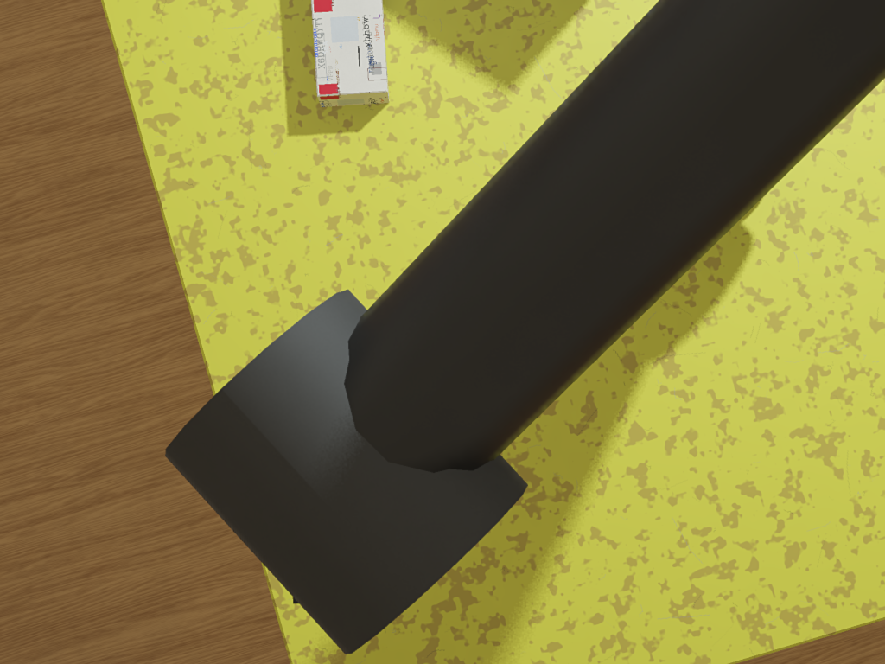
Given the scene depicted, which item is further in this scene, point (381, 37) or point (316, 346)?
point (381, 37)

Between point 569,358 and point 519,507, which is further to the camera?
point 519,507

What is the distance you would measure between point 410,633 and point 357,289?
24.1cm

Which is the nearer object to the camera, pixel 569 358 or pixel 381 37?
pixel 569 358

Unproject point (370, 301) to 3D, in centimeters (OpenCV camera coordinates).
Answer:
(-5.0, -2.1, 114.1)

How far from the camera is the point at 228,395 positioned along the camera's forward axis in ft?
1.69

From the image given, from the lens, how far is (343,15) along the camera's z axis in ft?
3.64

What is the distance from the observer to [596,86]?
0.49 meters

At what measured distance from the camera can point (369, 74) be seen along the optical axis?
1.11 meters

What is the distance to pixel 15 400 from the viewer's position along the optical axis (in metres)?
2.04

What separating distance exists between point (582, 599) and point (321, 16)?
17.23 inches

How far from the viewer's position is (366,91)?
1.11 meters

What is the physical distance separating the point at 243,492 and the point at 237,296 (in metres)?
0.63

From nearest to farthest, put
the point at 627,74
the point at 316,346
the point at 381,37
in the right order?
1. the point at 627,74
2. the point at 316,346
3. the point at 381,37

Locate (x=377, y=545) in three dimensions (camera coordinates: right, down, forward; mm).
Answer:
(-20, 67, 513)

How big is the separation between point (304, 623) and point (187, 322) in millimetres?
964

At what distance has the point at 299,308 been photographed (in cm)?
114.1

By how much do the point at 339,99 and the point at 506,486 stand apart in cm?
63.3

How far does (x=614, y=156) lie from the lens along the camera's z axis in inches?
18.86

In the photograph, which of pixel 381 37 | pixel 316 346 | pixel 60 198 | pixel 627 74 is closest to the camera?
pixel 627 74

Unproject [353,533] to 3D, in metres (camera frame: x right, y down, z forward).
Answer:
(-0.028, 0.063, 0.514)

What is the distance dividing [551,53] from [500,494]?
2.197 feet

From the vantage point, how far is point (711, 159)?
18.67 inches
